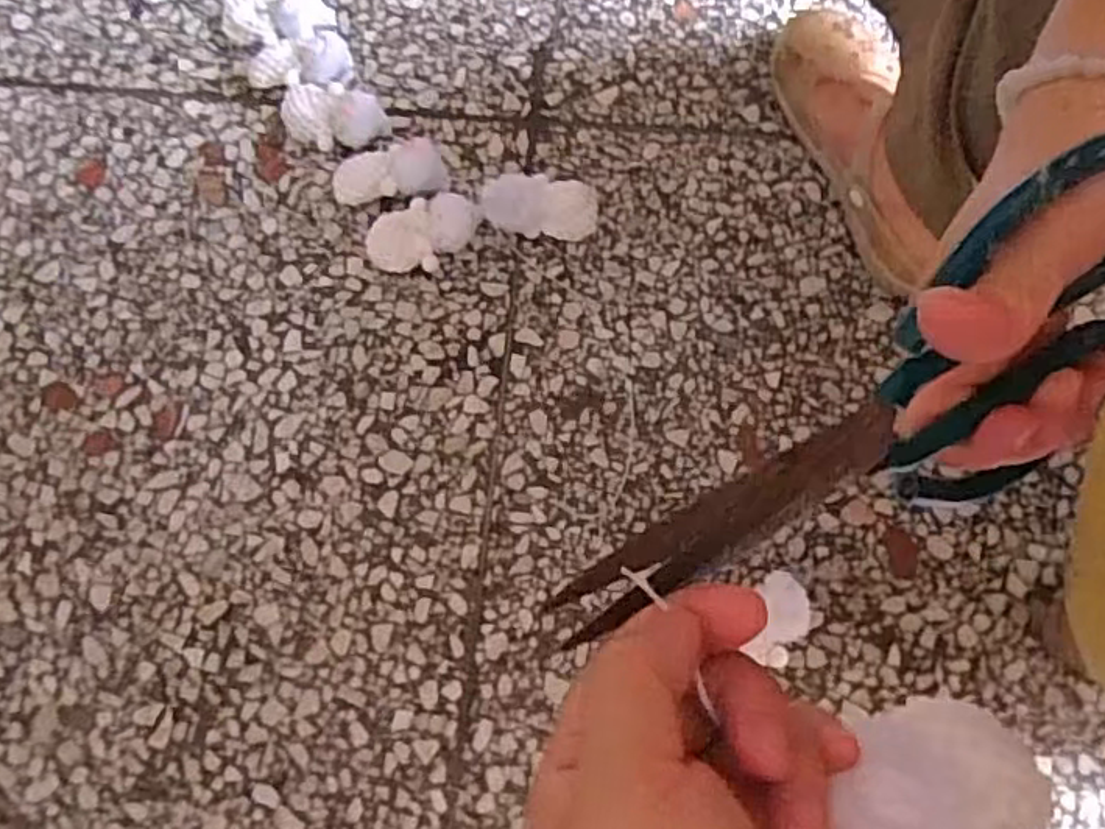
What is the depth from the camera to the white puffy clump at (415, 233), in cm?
68.3
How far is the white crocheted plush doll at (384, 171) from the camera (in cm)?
70.4
